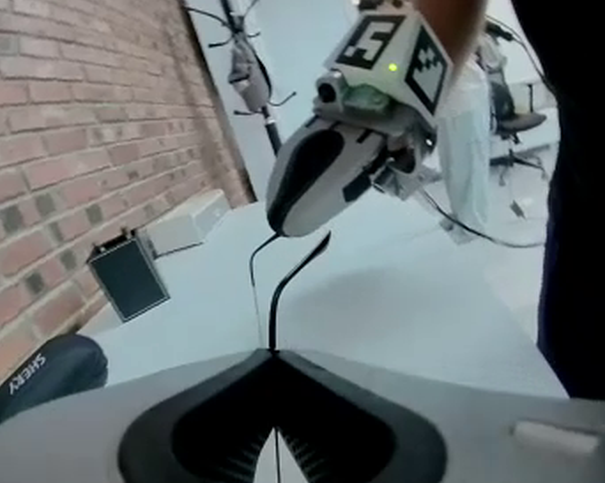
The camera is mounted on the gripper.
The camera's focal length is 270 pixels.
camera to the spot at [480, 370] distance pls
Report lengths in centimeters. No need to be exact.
17 centimeters
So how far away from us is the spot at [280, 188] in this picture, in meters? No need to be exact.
0.21 meters
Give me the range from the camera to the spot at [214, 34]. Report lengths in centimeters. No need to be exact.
103 centimeters
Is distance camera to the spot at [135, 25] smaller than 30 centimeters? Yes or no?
no
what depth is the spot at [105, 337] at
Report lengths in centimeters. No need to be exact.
34 centimeters
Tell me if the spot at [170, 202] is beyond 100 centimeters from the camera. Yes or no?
no
